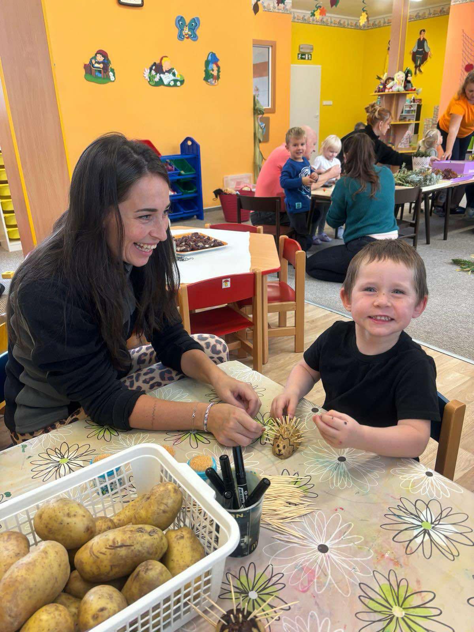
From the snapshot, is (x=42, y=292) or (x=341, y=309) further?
(x=341, y=309)

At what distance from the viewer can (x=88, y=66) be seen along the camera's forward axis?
517 cm

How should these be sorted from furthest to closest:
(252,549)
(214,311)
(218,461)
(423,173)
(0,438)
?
1. (423,173)
2. (214,311)
3. (0,438)
4. (218,461)
5. (252,549)

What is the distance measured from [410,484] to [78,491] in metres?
0.59

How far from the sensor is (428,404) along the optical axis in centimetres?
100

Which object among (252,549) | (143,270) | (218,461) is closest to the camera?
(252,549)

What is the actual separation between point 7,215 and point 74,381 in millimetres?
5071

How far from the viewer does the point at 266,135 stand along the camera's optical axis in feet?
26.5

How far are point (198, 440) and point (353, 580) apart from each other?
440mm

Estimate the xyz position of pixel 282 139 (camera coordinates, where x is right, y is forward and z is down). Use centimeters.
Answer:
(82, 828, -318)

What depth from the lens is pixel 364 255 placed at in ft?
3.84

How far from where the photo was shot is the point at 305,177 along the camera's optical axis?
167 inches

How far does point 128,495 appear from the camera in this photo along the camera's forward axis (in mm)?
806

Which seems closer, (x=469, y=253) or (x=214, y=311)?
(x=214, y=311)

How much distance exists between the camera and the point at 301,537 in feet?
2.44

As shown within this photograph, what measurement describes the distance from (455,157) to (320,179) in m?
2.51

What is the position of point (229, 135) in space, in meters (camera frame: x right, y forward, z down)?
(-0.11, 6.75, -2.65)

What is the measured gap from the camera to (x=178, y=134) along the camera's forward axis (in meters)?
6.22

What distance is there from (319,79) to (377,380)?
33.9ft

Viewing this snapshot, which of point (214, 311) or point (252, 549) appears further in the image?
point (214, 311)

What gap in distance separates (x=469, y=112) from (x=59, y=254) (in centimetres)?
605

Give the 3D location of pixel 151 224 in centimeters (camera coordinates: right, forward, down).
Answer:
(-22, 117, -23)

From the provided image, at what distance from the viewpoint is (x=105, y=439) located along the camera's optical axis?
102 centimetres
